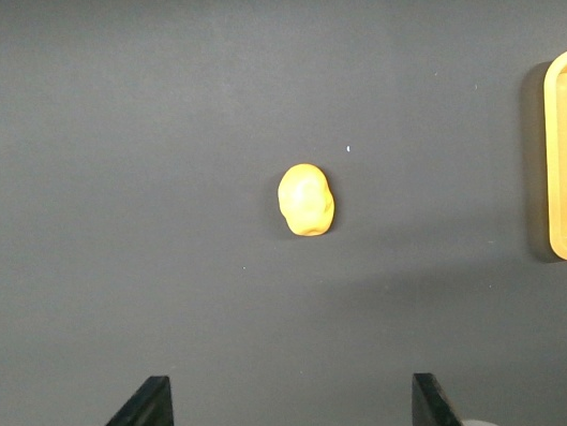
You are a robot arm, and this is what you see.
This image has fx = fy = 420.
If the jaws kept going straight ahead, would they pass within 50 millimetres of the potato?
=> nope
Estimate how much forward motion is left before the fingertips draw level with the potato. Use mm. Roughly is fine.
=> 355
